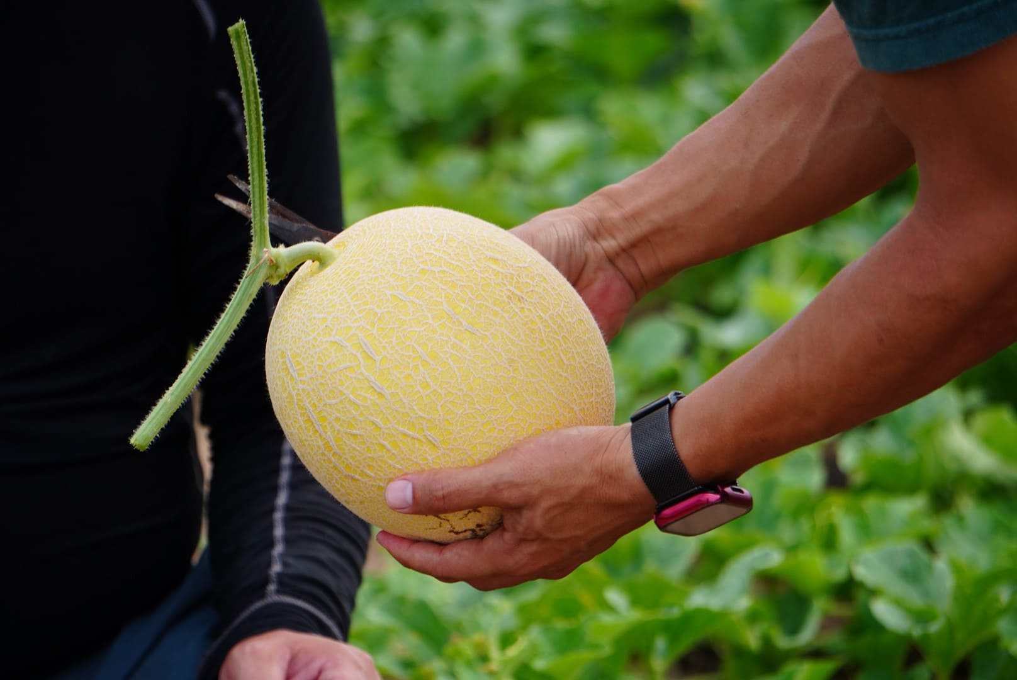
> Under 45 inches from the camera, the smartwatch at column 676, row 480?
yep
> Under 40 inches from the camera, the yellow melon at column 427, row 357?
yep
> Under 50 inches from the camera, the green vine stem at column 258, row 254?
yep
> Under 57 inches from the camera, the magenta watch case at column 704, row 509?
yep
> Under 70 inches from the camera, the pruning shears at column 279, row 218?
yep
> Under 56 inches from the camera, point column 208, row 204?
yep
